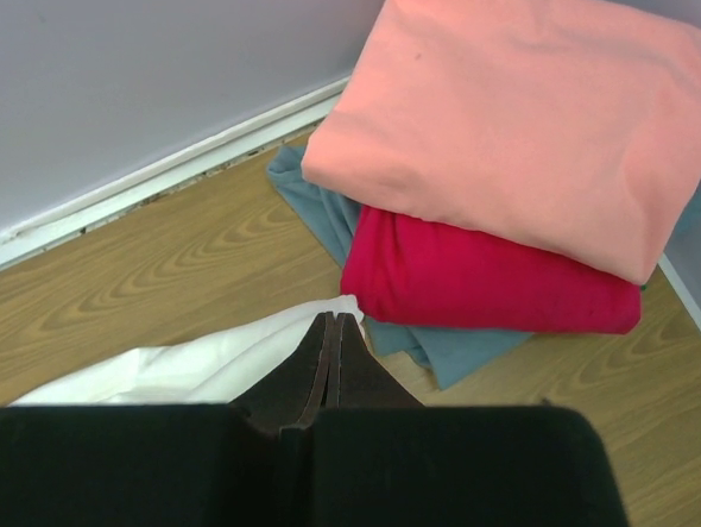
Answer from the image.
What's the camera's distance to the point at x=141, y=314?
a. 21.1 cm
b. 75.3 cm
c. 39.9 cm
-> c. 39.9 cm
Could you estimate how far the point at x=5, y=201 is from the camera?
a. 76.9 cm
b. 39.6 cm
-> b. 39.6 cm
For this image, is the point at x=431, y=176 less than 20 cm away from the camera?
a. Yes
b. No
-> b. No
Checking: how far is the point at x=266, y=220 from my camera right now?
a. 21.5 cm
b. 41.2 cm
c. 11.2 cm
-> b. 41.2 cm
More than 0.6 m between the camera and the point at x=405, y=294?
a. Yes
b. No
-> b. No
